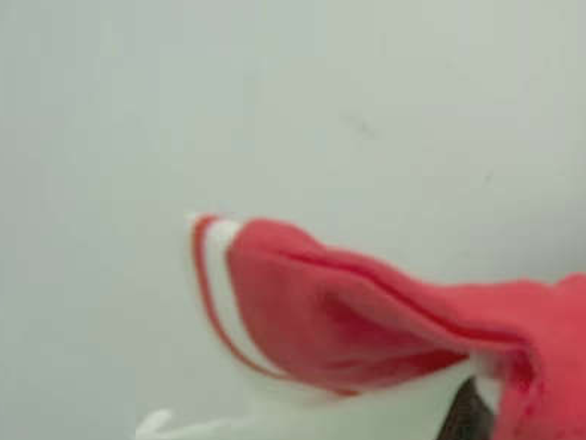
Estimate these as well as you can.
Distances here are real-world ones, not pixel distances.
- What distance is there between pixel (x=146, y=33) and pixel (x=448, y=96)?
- 29.0 centimeters
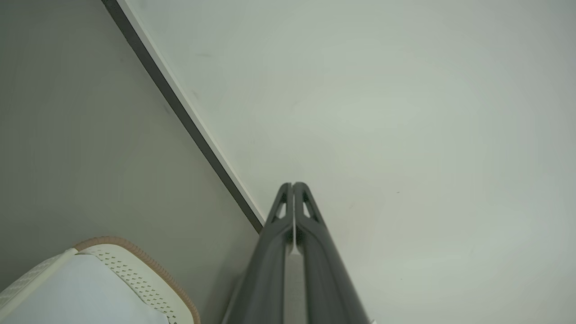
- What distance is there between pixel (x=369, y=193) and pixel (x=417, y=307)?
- 82.8 centimeters
